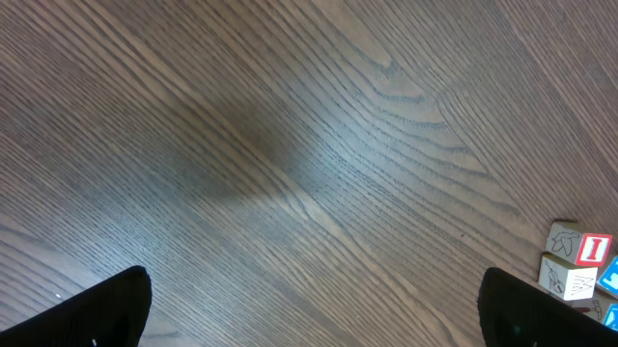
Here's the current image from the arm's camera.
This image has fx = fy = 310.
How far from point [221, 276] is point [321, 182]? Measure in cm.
About 11.4 cm, straight-line.
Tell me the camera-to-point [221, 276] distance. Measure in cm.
The camera is 26.0 cm from point [221, 276].
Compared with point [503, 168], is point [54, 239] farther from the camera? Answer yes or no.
No.
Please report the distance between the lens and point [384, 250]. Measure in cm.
Maybe 27.7 cm.
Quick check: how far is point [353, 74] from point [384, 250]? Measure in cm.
About 15.2 cm apart.
